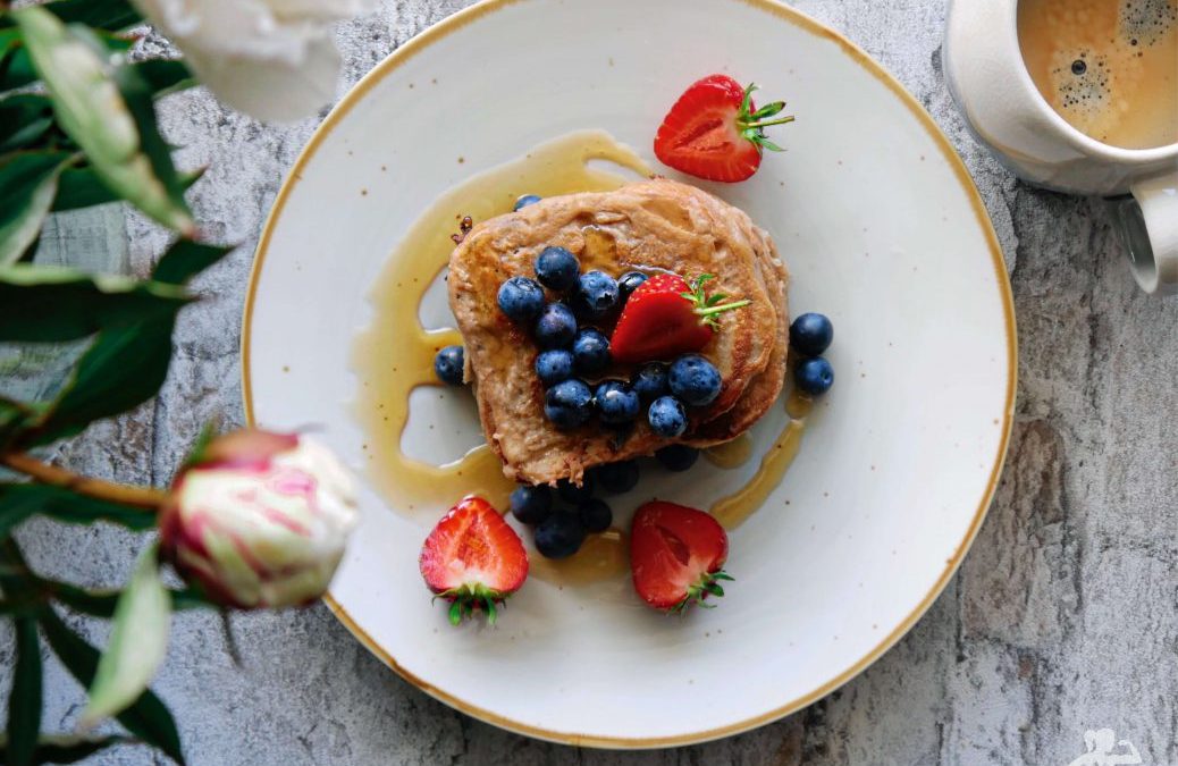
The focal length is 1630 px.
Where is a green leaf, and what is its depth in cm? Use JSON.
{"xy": [106, 117], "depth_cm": 38.1}
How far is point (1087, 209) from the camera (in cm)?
60.9
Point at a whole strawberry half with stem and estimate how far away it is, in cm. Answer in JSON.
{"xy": [669, 318], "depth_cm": 53.7}
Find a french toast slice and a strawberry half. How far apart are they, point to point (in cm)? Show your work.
French toast slice: at (615, 252), depth ~ 56.1 cm
Strawberry half: at (717, 129), depth ~ 57.6 cm
Offset across the image ~ 5.8 cm
Depth offset = 57.6 - 56.1 = 1.5 cm
Total distance = sqrt(offset across the image**2 + depth offset**2) = sqrt(5.8**2 + 1.5**2) = 6.0 cm
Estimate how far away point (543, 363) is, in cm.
54.5
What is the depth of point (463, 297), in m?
0.56
